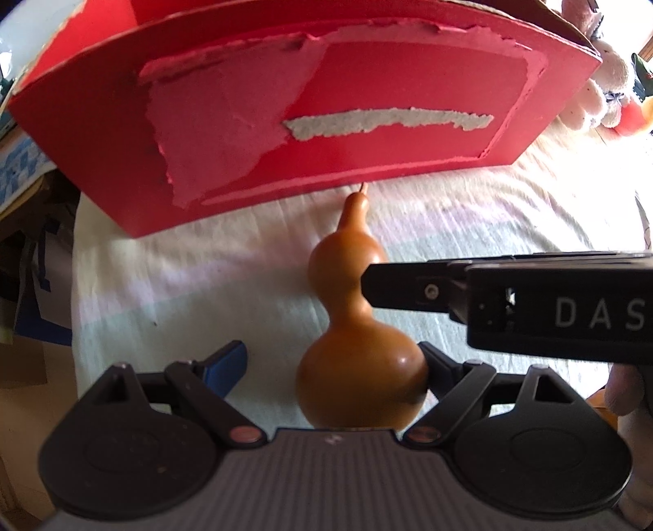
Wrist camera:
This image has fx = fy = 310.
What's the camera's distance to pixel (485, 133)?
Roughly 6.2 inches from the viewpoint.
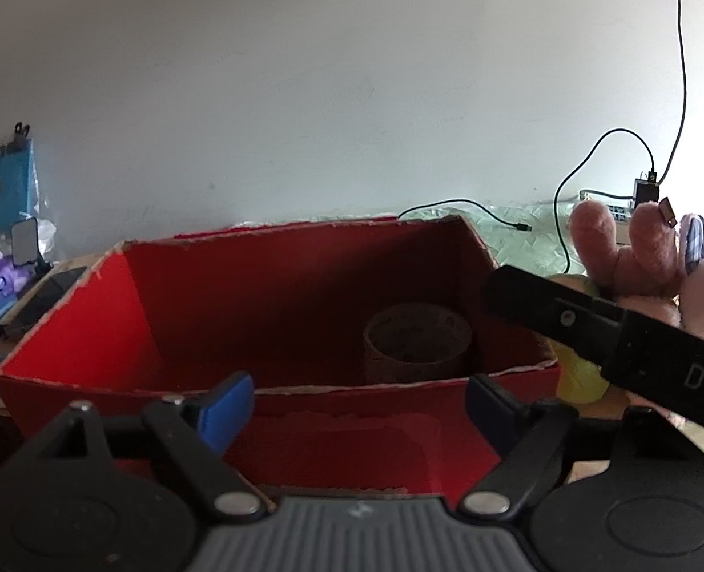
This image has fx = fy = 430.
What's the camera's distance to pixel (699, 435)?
Roughly 9.1 inches from the viewpoint.
